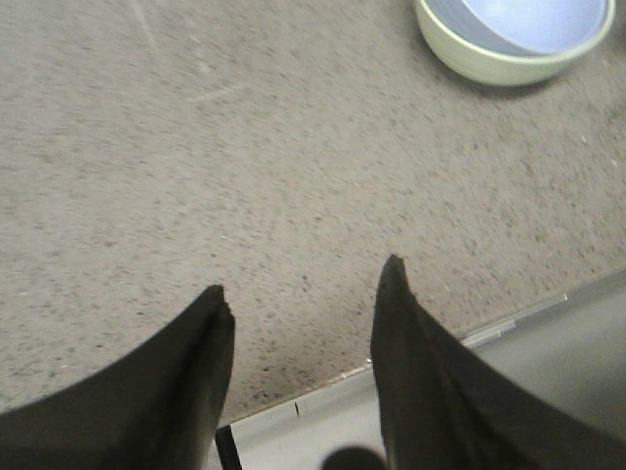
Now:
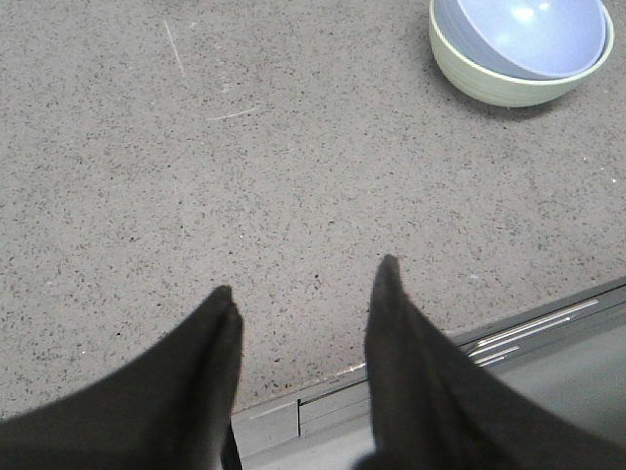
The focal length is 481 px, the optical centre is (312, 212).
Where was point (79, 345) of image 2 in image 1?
[58, 359]
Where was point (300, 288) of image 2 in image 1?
[288, 291]
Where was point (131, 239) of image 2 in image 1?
[107, 244]
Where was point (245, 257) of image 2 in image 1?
[229, 260]
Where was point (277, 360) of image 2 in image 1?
[266, 368]
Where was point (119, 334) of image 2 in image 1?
[100, 346]
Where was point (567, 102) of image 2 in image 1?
[564, 78]
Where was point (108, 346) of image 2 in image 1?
[89, 359]
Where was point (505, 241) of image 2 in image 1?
[501, 233]
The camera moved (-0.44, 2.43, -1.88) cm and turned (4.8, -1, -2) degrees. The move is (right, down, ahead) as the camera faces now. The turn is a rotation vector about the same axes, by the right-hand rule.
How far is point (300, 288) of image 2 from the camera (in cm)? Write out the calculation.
Match in image 1: (288, 291)
Lens distortion: small
Corrected for the turn = (288, 291) rotated by (-4.8, 1, 2) degrees = (293, 332)
Disparity in y = 332 − 288 = 44 px
Pixels from centre = 332 − 212 = 120 px
Depth = (focal length × move down − pixels from centre × move ahead) / disparity = (481 × 2.43 − 120 × (-1.88)) / 44 = (1168.83 − (-225.6)) / 44 = 1394.43 / 44 = 31.7 cm
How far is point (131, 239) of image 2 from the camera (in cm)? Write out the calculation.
Match in image 1: (107, 244)
Lens distortion: small
Corrected for the turn = (107, 244) rotated by (-4.8, 1, 2) degrees = (113, 277)
Disparity in y = 277 − 239 = 38 px
Pixels from centre = 277 − 212 = 65 px
Depth = (focal length × move down − pixels from centre × move ahead) / disparity = (481 × 2.43 − 65 × (-1.88)) / 38 = (1168.83 − (-122.2)) / 38 = 1291.03 / 38 = 34.0 cm
